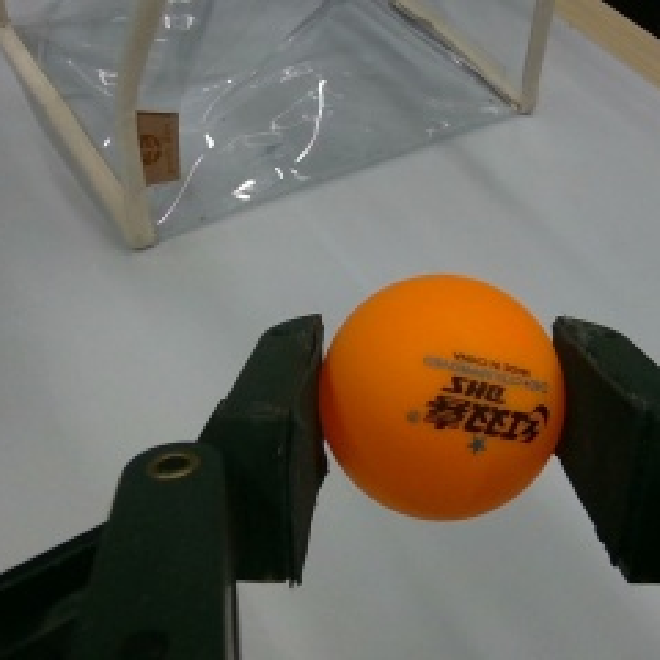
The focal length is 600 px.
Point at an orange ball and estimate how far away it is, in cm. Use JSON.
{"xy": [441, 386], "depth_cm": 6.8}
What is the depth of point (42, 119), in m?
0.31
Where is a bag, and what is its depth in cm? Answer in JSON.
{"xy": [213, 103], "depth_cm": 33.6}
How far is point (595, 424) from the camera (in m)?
0.08
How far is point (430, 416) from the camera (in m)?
0.07
